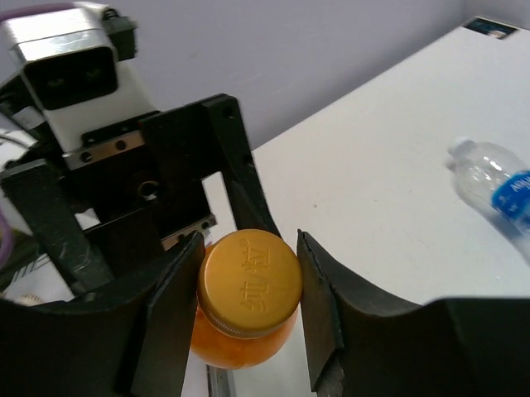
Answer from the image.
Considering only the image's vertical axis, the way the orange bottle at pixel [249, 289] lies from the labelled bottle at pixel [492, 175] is down.
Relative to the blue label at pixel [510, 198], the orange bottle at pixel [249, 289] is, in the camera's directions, 11.0 inches to the left, 1.5 inches down and 9.3 inches back.
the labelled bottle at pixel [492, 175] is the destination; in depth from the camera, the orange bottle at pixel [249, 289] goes farther
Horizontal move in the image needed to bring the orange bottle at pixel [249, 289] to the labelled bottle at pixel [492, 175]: right.
